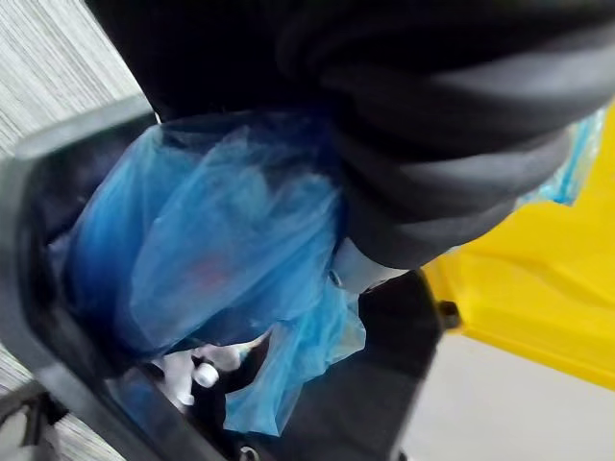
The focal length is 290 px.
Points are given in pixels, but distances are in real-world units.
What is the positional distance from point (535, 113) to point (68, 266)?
0.190m

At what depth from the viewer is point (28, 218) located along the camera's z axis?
129 mm

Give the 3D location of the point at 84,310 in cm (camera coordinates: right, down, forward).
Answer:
(-11.5, 3.5, 14.6)

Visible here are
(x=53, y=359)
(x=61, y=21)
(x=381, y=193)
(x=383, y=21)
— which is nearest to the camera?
(x=383, y=21)

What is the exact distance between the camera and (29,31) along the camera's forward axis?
15.63 inches

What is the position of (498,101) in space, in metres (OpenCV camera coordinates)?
(0.031, -0.024, 0.049)

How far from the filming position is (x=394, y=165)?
0.066 m

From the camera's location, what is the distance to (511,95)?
0.049 m

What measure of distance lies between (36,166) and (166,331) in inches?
3.60

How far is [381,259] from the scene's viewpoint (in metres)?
0.092

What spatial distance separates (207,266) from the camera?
10.5cm

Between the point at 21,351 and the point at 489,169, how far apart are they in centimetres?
20.3

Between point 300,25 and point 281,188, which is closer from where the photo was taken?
point 300,25

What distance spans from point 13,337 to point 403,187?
0.183 metres

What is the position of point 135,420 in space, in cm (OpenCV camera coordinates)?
(-10.4, 10.5, 16.9)

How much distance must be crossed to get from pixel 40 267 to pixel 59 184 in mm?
41

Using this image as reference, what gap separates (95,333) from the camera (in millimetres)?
153

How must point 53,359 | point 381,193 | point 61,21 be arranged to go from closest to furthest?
1. point 381,193
2. point 53,359
3. point 61,21

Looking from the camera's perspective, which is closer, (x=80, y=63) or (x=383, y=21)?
(x=383, y=21)

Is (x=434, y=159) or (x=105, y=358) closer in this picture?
(x=434, y=159)

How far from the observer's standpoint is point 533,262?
315mm

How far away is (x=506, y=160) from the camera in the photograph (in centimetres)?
6.4

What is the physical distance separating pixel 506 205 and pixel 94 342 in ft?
0.643
